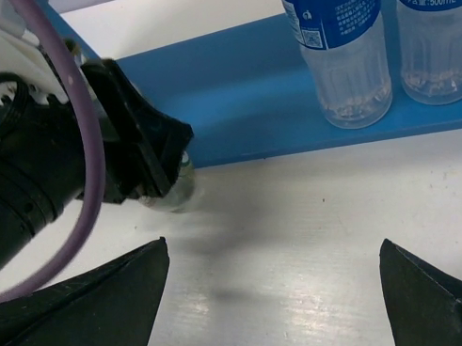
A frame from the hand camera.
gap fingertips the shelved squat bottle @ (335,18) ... 16.6cm.
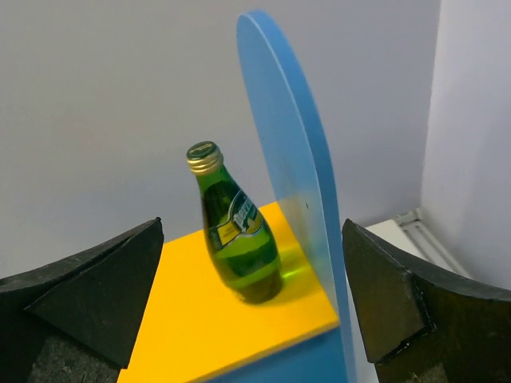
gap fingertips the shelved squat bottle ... 13.7cm.
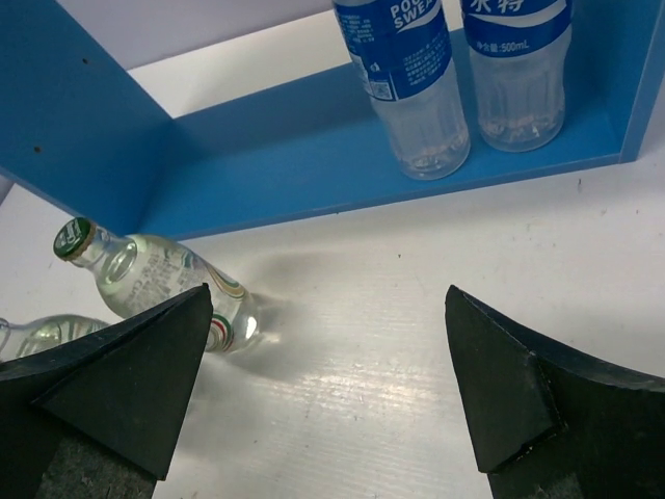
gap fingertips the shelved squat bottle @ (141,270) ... 16.5cm.
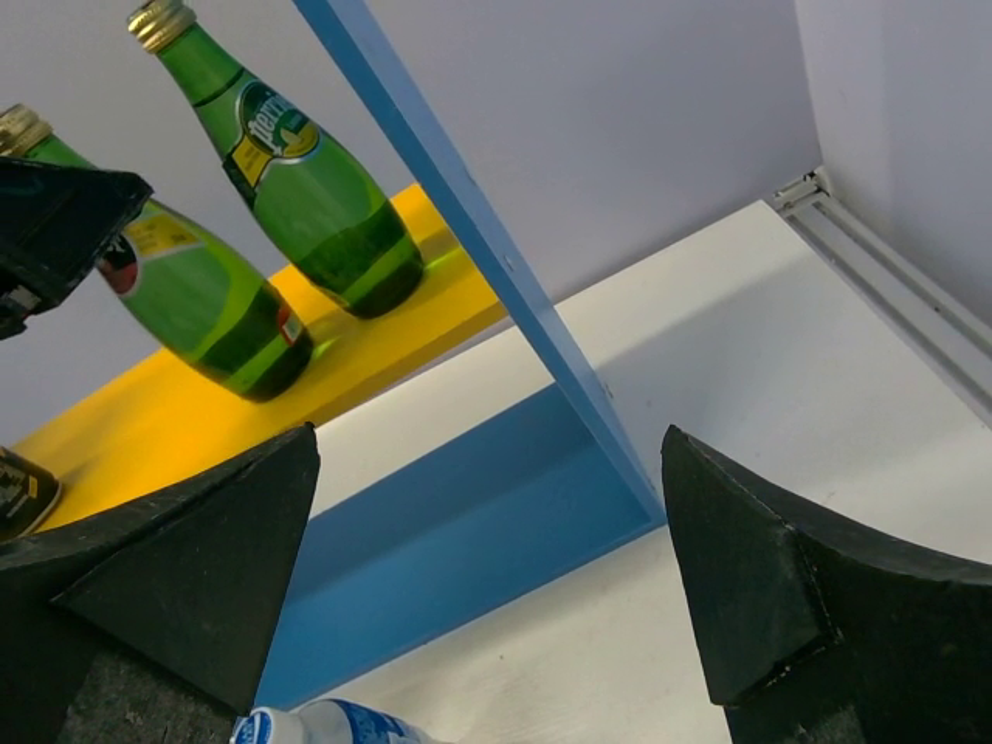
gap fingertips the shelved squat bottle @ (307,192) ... 22.3cm.
